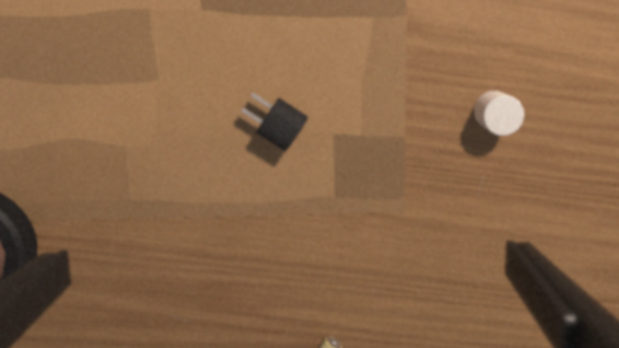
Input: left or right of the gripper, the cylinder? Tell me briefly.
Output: The side of the gripper that the cylinder is on is the right.
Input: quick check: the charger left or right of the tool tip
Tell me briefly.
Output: To center on the charger, the arm must translate left.
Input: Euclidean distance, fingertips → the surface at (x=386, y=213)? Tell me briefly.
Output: Measured from the fingertips, the surface at (x=386, y=213) is 296 mm away.
